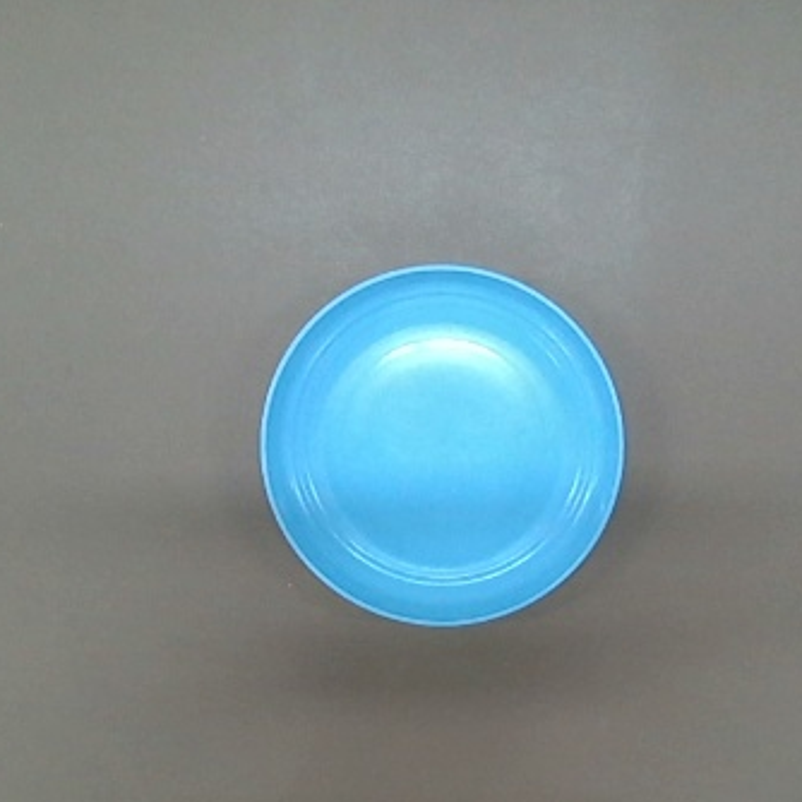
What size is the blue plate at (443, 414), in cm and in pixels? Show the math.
True size ~ 19.7 cm
Opposite edges: (262, 446), (623, 446)
Size in pixels = 623 - 262 = 361 px
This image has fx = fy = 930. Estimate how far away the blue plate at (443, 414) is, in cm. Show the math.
Distance = focal length * true size / size in pixels = 930 * 19.7 / 361 = 50.8 cm
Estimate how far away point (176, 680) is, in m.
0.563
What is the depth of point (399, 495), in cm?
53.0
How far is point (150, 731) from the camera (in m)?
0.571
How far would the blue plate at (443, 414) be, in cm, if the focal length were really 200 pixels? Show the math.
Distance = focal length * true size / size in pixels = 200 * 19.7 / 361 = 10.9 cm
